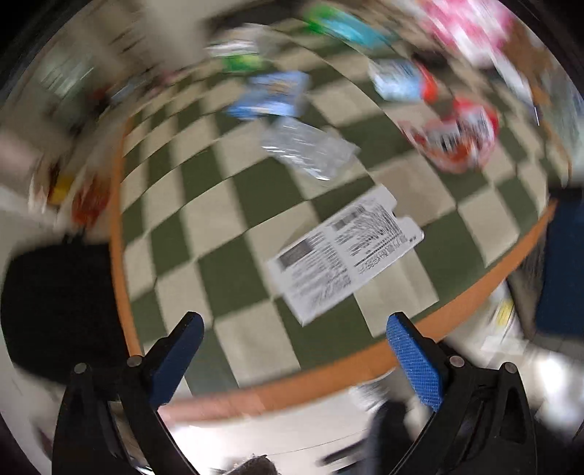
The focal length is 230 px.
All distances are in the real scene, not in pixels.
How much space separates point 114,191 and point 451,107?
23.46 inches

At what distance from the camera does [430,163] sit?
203 millimetres

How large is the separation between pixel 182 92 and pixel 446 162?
50.3 cm

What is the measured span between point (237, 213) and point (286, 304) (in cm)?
11.2

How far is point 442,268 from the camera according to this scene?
17.9 cm

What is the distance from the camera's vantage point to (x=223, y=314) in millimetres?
217

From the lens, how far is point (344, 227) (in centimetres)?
20.8

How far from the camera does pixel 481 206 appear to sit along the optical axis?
17.9 centimetres

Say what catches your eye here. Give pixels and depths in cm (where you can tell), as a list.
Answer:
- white printed packet (346,255): 20.3 cm
- clear crinkled wrapper (309,150)
- blue-and-white packet (269,94): 25.7 cm

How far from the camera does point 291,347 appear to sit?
0.639 ft

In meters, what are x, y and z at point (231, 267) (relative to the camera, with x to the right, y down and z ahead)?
(-0.064, 0.019, 0.226)

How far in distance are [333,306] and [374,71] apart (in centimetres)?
30.9

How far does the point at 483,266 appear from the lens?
16.8 cm

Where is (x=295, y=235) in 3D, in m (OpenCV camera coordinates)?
(0.002, -0.013, 0.218)

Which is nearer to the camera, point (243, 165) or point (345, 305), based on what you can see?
point (345, 305)

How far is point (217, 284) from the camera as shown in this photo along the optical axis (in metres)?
0.226

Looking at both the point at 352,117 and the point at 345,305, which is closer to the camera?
the point at 345,305
